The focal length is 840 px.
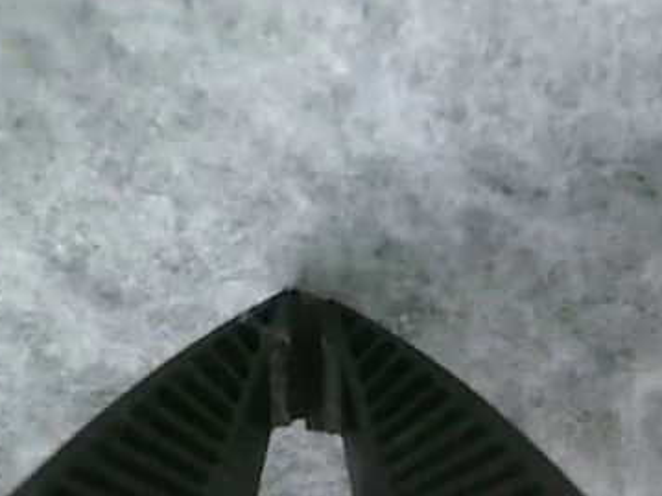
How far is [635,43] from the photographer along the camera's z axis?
0.102 meters

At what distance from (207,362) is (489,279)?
0.136ft

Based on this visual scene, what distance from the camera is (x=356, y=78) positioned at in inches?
4.20

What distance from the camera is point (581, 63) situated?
0.341 feet

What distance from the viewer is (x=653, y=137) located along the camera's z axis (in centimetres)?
10.8

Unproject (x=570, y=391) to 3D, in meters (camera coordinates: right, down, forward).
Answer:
(0.036, 0.022, 0.129)

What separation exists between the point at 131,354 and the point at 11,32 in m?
0.052

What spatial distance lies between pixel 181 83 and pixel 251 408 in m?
0.043

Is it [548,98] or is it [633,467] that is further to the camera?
[633,467]

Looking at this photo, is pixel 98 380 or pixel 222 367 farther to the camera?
pixel 98 380

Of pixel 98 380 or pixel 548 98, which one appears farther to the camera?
pixel 98 380

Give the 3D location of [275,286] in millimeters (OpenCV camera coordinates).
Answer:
(-8, 6, 124)

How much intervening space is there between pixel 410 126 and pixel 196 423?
0.046m

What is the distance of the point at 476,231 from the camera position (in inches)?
4.58

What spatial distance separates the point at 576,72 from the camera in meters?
0.104

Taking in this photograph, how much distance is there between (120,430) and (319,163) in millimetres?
42

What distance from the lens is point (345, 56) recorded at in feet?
0.346

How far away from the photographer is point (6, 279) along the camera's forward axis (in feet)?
0.416

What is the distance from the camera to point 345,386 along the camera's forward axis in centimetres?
10.8

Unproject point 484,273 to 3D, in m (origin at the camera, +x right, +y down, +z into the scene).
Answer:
(0.022, 0.004, 0.120)

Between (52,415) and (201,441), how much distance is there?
2.06 inches
